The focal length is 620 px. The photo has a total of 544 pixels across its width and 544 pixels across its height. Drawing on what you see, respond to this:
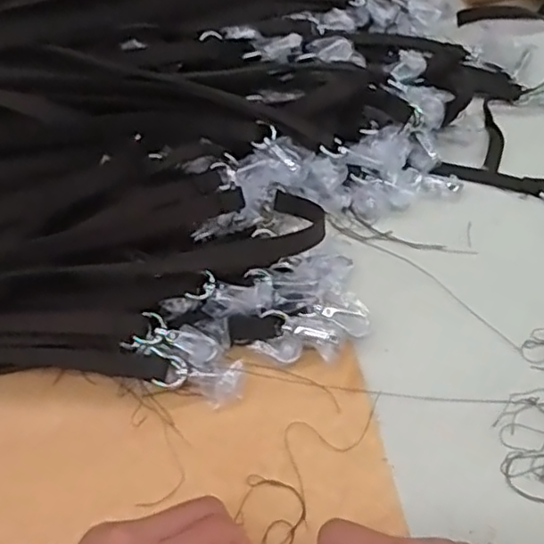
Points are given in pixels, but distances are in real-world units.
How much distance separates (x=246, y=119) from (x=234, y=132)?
0.01 m

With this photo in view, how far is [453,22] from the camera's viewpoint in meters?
0.66

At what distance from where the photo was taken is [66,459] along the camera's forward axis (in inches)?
15.47

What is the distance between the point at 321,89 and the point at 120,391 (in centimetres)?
28.3

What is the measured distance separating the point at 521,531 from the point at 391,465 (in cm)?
8.5

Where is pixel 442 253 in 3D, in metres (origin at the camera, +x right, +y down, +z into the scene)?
(0.137, -0.014, 0.482)

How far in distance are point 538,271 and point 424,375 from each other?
0.14 metres

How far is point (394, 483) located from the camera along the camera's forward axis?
0.37 m

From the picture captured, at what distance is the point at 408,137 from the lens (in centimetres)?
52.7

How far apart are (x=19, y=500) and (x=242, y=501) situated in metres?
0.13

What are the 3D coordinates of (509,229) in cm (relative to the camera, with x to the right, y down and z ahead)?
(19.6, -3.4, 49.3)

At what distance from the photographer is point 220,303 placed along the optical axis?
41.8cm

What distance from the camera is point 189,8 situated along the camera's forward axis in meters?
0.61

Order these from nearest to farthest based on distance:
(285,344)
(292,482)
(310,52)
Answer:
(292,482) < (285,344) < (310,52)

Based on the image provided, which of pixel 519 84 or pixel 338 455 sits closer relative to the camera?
pixel 338 455

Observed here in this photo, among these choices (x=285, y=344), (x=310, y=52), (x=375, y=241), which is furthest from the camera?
(x=310, y=52)

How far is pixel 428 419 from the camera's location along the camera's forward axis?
39.1 centimetres

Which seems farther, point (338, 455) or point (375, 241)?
point (375, 241)

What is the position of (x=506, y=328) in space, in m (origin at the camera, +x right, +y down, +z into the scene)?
(0.171, 0.041, 0.433)

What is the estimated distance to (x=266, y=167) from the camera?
50.7 cm

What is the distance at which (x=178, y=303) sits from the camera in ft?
1.41

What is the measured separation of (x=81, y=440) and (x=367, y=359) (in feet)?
0.62
